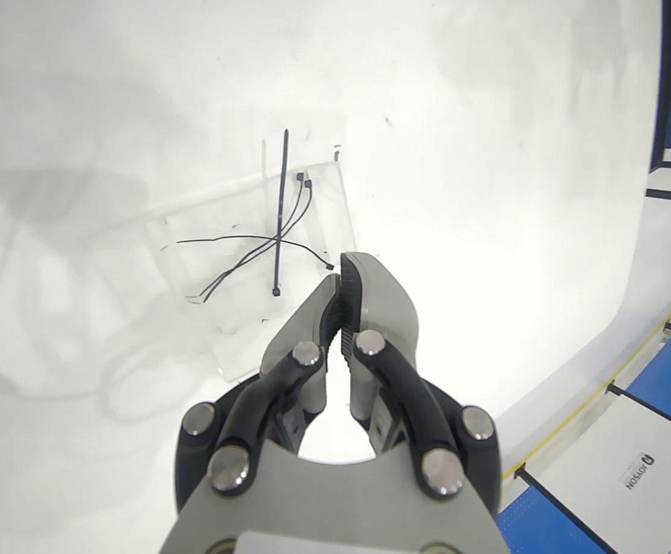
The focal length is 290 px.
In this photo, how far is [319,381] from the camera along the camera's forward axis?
0.087 meters

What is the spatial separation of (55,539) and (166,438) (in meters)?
0.114

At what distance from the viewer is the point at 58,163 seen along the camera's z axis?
118 mm

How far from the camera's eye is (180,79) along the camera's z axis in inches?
5.08

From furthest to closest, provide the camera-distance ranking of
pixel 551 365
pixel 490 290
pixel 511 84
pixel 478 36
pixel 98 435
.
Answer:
1. pixel 551 365
2. pixel 490 290
3. pixel 511 84
4. pixel 478 36
5. pixel 98 435

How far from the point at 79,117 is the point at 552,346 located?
0.540 metres

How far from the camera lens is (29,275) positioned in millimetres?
126

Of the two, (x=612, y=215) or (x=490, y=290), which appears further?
(x=612, y=215)

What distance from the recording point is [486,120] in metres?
0.220

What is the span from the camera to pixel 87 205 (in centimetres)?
12.9

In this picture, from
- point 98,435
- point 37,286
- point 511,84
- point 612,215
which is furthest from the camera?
point 612,215

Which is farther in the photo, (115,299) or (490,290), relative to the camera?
(490,290)

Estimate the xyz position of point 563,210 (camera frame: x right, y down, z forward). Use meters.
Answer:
(0.251, -0.073, 0.309)

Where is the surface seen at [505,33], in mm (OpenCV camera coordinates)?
(128, -182, 203)

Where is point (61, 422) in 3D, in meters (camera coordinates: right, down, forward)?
(-0.161, 0.086, 0.153)

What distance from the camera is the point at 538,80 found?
9.13 inches

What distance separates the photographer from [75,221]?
128 mm

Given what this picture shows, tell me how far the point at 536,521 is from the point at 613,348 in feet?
5.729

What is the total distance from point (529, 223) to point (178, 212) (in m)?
0.314

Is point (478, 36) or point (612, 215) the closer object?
point (478, 36)

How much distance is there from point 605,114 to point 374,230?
1.023ft

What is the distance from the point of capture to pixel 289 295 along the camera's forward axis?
0.636ft

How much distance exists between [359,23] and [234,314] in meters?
0.187
